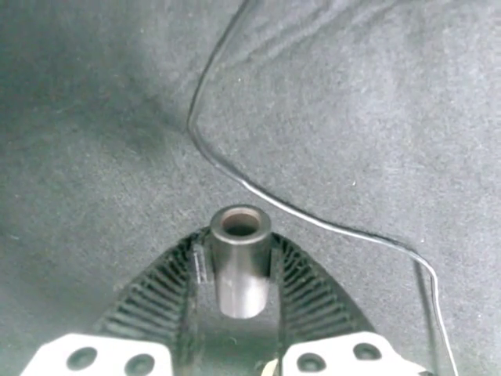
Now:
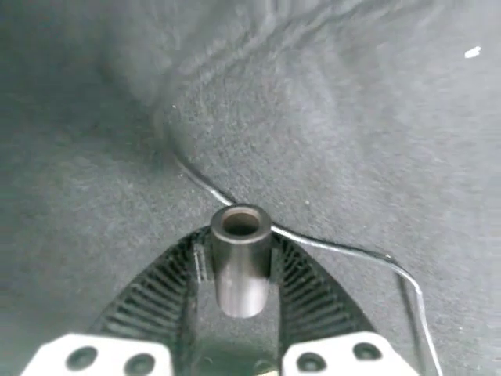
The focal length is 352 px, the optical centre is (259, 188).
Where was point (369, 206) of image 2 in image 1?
[411, 190]
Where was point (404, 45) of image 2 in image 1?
[468, 32]
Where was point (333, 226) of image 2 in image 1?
[375, 209]
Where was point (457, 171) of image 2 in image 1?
[498, 159]
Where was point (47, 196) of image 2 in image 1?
[95, 165]
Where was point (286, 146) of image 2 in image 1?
[341, 125]
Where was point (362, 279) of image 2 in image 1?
[393, 263]
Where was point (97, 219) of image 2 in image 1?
[143, 192]
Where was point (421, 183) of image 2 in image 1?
[464, 169]
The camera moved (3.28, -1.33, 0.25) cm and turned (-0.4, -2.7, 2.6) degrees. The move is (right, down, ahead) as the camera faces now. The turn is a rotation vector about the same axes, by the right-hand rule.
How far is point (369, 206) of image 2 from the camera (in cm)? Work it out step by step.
Same point in image 1: (411, 190)
Lens distortion: small
Corrected for the turn = (411, 190) rotated by (0.4, 2.7, -2.6) degrees = (431, 180)
Disparity in x = 431 - 369 = 62 px
Pixels from centre = 431 - 259 = 172 px
Depth = (focal length * move right - pixels from centre * move ahead) / disparity = (352 * 3.28 - 172 * 0.25) / 62 = (1154.56 - 43) / 62 = 1111.56 / 62 = 17.9 cm
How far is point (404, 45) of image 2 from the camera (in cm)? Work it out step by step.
Same point in image 1: (468, 32)
Lens distortion: small
Corrected for the turn = (468, 32) rotated by (0.4, 2.7, -2.6) degrees = (484, 14)
Disparity in x = 484 - 404 = 80 px
Pixels from centre = 484 - 259 = 225 px
Depth = (focal length * move right - pixels from centre * move ahead) / disparity = (352 * 3.28 - 225 * 0.25) / 80 = (1154.56 - 56.25) / 80 = 1098.31 / 80 = 13.7 cm
